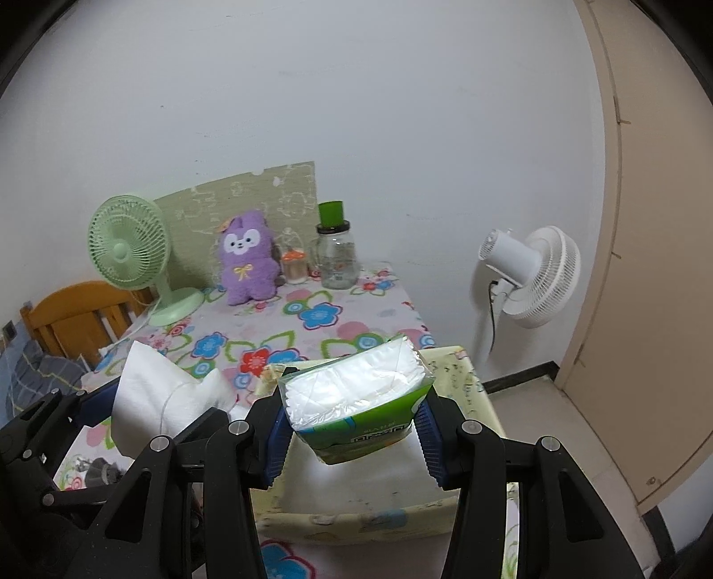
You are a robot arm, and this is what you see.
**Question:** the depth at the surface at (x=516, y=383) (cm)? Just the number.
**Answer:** 114

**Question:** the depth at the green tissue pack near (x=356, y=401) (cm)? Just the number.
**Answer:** 9

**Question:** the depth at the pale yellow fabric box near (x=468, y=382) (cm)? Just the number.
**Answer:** 22

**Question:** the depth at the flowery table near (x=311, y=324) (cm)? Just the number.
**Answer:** 50

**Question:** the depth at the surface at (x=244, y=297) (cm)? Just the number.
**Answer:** 59

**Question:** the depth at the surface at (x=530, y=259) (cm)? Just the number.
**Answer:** 58

